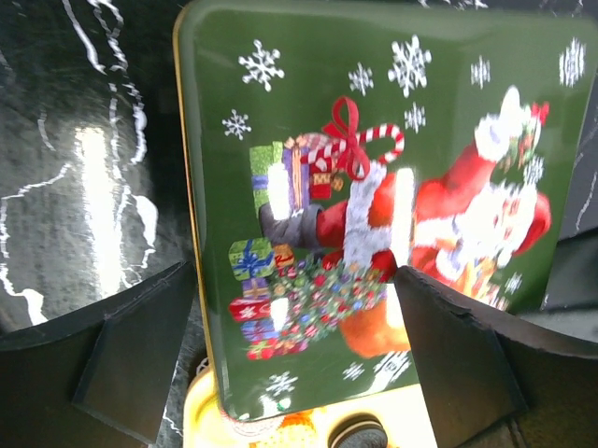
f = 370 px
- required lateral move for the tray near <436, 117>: right
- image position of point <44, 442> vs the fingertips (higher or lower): lower
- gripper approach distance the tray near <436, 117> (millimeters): 39
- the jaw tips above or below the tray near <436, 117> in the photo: below
